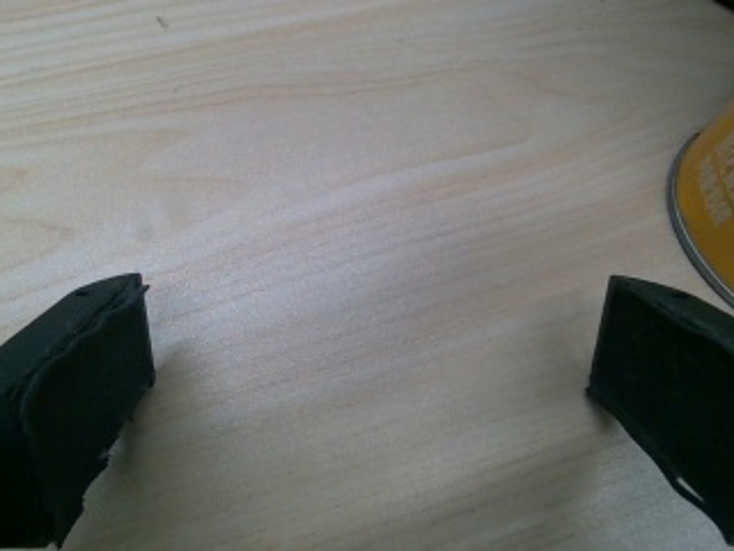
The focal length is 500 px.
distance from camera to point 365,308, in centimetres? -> 10.7 centimetres
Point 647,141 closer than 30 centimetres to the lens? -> Yes
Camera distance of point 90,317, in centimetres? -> 6.9 centimetres
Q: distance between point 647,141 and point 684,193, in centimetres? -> 2.1 centimetres
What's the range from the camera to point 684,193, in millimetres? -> 121 millimetres
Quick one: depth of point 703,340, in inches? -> 2.7 inches
